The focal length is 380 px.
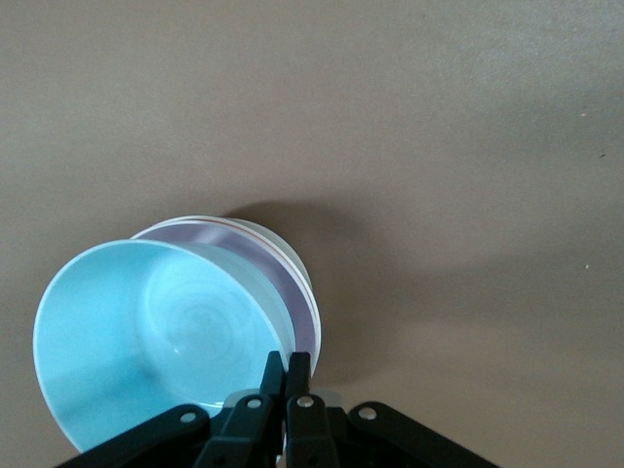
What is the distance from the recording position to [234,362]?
20.3 cm

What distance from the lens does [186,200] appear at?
22.6 cm

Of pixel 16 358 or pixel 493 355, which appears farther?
pixel 16 358

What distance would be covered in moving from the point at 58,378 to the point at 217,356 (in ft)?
0.237

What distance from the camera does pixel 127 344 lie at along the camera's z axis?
196mm

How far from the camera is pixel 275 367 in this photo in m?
0.145

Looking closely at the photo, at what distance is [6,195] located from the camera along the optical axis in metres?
0.240

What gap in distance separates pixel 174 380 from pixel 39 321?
0.075 meters

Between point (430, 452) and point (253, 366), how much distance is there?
126 mm

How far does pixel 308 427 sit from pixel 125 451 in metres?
0.047

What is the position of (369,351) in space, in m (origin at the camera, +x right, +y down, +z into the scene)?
(0.033, 0.071, 0.230)

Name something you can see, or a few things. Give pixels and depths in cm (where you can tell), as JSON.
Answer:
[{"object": "pale pink bowl", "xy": [290, 282], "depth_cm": 18.2}, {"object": "white bowl", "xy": [255, 229]}, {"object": "blue bowl", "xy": [146, 326], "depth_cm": 20.2}]

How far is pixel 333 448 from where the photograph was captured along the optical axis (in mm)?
90

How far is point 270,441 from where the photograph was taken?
0.365 ft

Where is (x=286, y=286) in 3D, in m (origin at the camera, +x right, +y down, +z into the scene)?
(-0.014, 0.024, 0.181)

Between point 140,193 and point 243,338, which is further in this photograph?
point 140,193

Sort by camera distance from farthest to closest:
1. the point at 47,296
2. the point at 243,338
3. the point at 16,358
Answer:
the point at 16,358, the point at 243,338, the point at 47,296

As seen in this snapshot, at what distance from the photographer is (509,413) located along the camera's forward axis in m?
0.226
